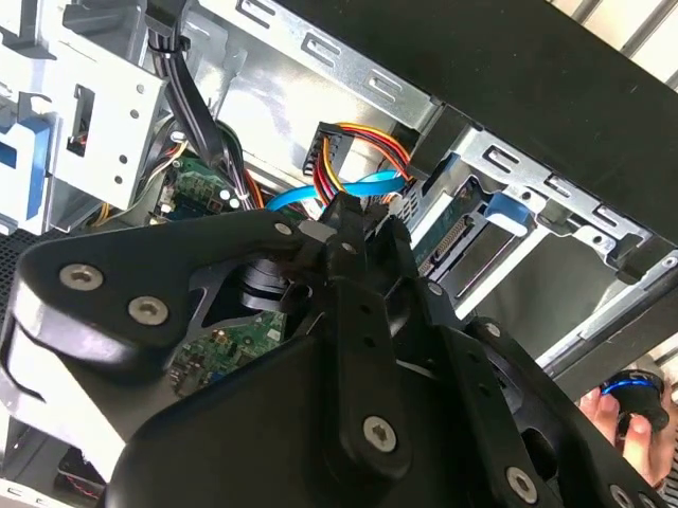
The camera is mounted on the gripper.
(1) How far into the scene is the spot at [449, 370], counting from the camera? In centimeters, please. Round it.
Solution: 9 cm
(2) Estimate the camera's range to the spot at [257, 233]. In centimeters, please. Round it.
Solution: 10 cm
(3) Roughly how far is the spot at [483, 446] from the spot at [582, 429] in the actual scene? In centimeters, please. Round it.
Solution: 4 cm
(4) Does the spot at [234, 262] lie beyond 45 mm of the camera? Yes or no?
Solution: yes
